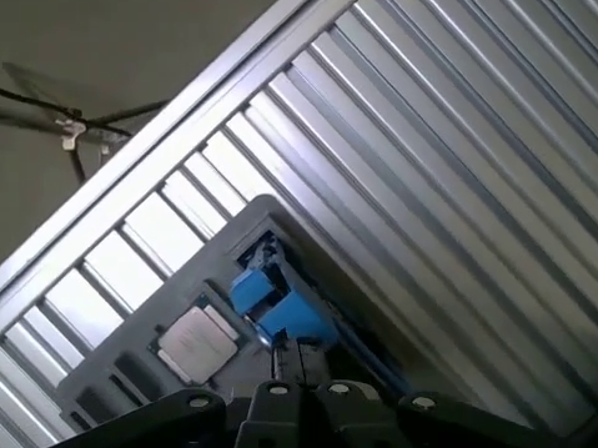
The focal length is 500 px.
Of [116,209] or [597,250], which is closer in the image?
[116,209]

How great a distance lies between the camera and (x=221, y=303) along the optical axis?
1.063 feet

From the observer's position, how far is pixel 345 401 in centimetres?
10.9

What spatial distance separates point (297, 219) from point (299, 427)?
0.251 m

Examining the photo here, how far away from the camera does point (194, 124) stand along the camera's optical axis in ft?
1.097

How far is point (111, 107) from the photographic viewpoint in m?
1.057

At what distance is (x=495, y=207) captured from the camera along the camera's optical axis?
1.150 ft

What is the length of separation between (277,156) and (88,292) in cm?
16.3

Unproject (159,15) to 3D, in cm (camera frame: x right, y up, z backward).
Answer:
(-30.8, 46.0, -105.2)

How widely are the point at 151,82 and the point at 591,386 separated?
0.970m

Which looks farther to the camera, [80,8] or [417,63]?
[80,8]

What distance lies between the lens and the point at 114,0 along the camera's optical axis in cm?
104.5

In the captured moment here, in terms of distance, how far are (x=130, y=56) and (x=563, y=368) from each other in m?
1.006

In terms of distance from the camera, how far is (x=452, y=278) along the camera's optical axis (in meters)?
0.351

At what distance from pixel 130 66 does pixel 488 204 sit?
3.044 ft

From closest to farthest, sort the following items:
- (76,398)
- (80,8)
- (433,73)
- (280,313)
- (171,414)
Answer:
(171,414) < (280,313) < (76,398) < (433,73) < (80,8)

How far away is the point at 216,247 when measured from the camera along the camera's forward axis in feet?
1.092

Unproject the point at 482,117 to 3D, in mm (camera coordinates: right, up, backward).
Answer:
(125, 73, -347)

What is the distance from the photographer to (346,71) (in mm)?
339

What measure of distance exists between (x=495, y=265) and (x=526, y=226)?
0.034 m

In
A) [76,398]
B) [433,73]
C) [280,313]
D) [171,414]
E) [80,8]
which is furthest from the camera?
[80,8]

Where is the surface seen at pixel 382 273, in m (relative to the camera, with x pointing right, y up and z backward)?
(0.057, -0.034, -0.348)

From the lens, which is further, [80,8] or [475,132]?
[80,8]
